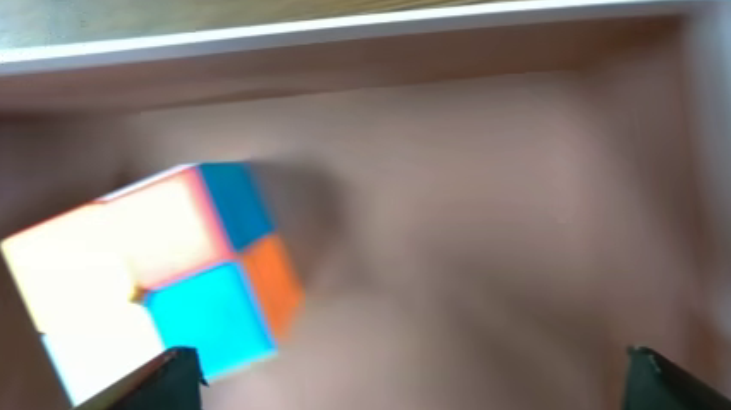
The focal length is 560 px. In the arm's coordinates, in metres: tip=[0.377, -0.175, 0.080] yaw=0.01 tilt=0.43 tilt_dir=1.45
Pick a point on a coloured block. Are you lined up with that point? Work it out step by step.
Coloured block: pixel (203, 311)
Spot straight below the gripper: (398, 272)
Error right in the picture ≈ -0.047 m
Error up in the picture ≈ 0.001 m
Picture right, in the arm's axes = (cos(yaw), sin(yaw)) = (cos(0.01), sin(0.01)) = (1.000, 0.010)
Picture up, in the arm's axes = (-sin(yaw), cos(yaw)) = (-0.010, 1.000)
Move = error right × picture right + error up × picture up = -0.047 × (1.000, 0.010) + 0.001 × (-0.010, 1.000) = (-0.047, 0.001) m
New position = tip + move = (0.377, -0.175) + (-0.047, 0.001) = (0.330, -0.174) m
Length of the move = √((-0.047)² + 0.001²) = 0.047 m
Lined up (within 0.02 m)? 0.047 ≥ 0.02, so no
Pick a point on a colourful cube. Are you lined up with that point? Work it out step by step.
Colourful cube: pixel (150, 271)
Spot straight below the gripper: (398, 272)
Error right in the picture ≈ -0.059 m
Error up in the picture ≈ 0.011 m
Picture right, in the arm's axes = (cos(yaw), sin(yaw)) = (cos(0.01), sin(0.01)) = (1.000, 0.010)
Picture up, in the arm's axes = (-sin(yaw), cos(yaw)) = (-0.010, 1.000)
Move = error right × picture right + error up × picture up = -0.059 × (1.000, 0.010) + 0.011 × (-0.010, 1.000) = (-0.059, 0.010) m
New position = tip + move = (0.377, -0.175) + (-0.059, 0.010) = (0.318, -0.165) m
Length of the move = √((-0.059)² + 0.010²) = 0.060 m
Lined up (within 0.02 m)? 0.060 ≥ 0.02, so no
